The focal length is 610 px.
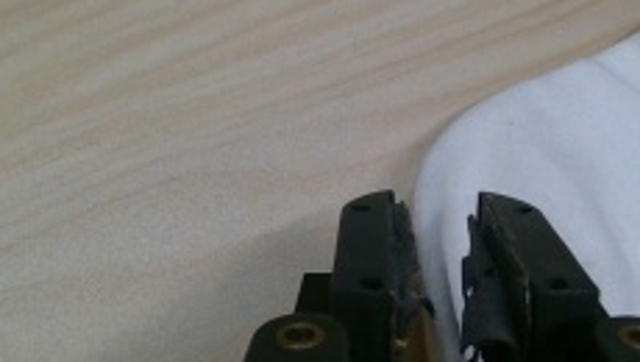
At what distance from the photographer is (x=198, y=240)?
4.70 inches

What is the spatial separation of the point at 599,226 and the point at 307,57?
0.243ft

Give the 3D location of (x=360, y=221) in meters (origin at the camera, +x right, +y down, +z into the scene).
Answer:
(0.006, 0.006, 0.089)

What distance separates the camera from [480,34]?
0.492 ft

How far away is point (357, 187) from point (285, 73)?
0.104 feet

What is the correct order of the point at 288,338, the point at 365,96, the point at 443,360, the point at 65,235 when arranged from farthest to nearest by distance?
the point at 365,96, the point at 65,235, the point at 443,360, the point at 288,338

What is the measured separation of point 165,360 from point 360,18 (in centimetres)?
8.9

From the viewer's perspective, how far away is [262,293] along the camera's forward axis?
0.116m

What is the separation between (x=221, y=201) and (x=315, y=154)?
2.2 cm

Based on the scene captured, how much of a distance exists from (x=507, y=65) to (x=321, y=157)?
2.13 inches

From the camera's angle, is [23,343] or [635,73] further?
[635,73]

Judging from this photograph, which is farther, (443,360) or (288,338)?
(443,360)

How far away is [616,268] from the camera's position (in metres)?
0.111

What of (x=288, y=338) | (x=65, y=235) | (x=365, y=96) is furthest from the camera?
(x=365, y=96)

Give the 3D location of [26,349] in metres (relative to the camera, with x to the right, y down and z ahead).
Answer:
(-0.050, 0.029, 0.108)

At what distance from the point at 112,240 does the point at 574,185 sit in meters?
0.092

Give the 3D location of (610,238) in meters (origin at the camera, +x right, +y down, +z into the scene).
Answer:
(0.059, 0.011, 0.116)

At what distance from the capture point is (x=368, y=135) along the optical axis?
134 mm

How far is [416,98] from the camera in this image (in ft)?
0.457

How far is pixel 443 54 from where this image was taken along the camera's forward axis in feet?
0.479

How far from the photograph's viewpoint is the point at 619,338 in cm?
6.5

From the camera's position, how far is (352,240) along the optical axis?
3.31 inches

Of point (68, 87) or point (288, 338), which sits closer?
point (288, 338)
